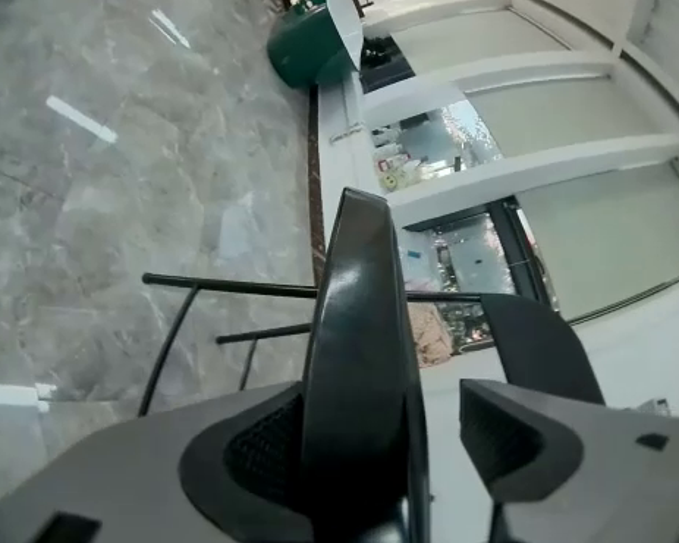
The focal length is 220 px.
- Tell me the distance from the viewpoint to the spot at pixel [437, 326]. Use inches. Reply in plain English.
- The camera is separated from the spot at pixel [437, 326] by 36.5 inches.
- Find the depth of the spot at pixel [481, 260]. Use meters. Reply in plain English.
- The estimated depth of the spot at pixel [481, 260] from the camera is 1.118 meters.
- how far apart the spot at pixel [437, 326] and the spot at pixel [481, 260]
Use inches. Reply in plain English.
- Straight-line distance, the spot at pixel [437, 326] to the spot at pixel [481, 260]: 21.1 inches.
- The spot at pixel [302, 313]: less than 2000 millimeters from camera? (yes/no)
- Yes.
